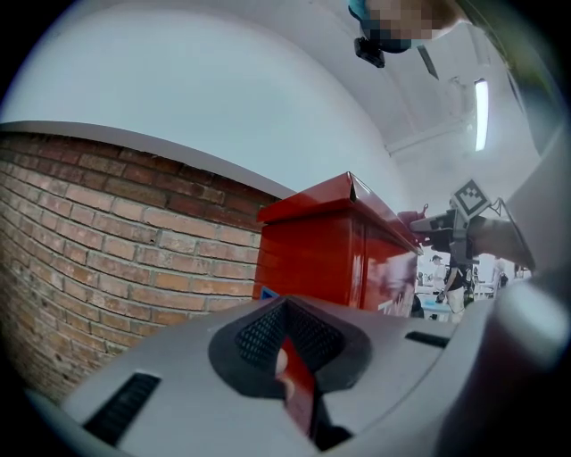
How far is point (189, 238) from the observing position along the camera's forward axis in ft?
1.171

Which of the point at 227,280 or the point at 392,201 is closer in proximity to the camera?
the point at 227,280

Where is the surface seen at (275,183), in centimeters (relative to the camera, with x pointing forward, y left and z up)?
(39.0, 3.0, 13.5)

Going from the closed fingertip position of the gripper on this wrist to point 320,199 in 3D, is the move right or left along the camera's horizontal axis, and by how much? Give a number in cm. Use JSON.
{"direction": "right", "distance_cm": 2.3}

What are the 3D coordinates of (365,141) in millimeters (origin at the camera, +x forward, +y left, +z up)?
(854, -627, 682)

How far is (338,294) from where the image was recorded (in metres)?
0.103

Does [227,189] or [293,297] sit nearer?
[293,297]

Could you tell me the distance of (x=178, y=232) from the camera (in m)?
0.340

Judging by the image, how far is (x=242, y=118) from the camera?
320 mm

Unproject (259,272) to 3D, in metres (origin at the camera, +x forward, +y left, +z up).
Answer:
(0.201, 0.041, -0.069)

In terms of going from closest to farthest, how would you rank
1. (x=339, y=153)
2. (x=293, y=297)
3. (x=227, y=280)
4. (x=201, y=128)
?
1. (x=293, y=297)
2. (x=201, y=128)
3. (x=227, y=280)
4. (x=339, y=153)

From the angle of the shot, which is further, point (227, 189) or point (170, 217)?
point (227, 189)

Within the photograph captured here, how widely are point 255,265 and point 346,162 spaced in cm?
65.0

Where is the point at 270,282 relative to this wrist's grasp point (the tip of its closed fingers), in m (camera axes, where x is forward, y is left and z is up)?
(0.056, 0.027, -0.017)

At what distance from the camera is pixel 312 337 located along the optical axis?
7.4cm

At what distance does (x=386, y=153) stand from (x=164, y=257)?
2098mm

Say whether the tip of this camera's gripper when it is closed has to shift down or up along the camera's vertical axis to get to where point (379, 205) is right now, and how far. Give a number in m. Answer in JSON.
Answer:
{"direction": "up", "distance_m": 0.075}

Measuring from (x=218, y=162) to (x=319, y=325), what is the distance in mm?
394

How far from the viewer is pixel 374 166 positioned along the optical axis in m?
0.866

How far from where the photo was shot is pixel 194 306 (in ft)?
1.104

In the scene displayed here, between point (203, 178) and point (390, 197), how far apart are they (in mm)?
1373

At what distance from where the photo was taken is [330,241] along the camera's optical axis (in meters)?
0.115

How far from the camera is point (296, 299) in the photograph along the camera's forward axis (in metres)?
0.101

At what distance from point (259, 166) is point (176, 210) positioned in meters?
0.283

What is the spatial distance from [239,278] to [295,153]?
47.0 centimetres

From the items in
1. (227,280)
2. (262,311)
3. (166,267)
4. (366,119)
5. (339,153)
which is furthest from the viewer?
(366,119)

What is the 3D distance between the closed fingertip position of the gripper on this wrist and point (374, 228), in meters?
0.098
